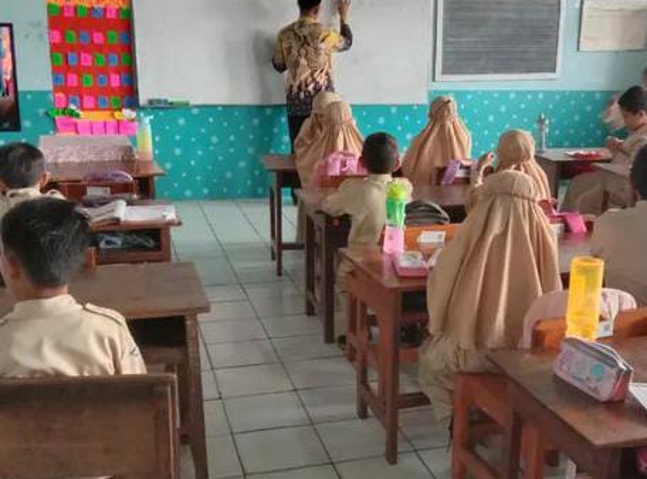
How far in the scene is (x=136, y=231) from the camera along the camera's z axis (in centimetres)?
370

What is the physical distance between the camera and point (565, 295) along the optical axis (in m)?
2.18

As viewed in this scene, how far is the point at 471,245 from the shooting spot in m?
2.49

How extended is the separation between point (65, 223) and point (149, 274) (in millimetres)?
715

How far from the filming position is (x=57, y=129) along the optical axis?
6805 mm

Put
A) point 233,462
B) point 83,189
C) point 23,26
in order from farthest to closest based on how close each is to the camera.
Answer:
point 23,26 → point 83,189 → point 233,462

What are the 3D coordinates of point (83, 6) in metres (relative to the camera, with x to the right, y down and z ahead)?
(-1.93, -1.88, 6.72)

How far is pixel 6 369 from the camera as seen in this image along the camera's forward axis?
6.01 ft

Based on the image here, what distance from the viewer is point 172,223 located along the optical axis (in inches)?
132

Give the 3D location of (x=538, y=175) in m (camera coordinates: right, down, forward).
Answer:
(1.12, -0.33, 4.13)

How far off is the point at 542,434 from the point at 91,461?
112 cm

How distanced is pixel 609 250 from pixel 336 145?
256 cm

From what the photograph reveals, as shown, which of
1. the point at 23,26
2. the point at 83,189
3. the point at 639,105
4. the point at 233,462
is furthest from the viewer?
the point at 23,26

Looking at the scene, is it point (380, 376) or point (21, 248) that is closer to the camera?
point (21, 248)

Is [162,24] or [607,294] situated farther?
[162,24]

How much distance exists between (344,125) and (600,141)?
13.5ft

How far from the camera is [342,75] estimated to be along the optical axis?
7336 millimetres

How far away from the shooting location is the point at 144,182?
468 cm

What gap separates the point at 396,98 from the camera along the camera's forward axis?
751cm

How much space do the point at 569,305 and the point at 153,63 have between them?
217 inches

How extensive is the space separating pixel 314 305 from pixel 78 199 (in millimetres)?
1310

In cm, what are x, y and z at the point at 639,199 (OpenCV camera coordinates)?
(107, -14, 267)

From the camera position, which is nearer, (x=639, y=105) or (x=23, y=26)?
(x=639, y=105)
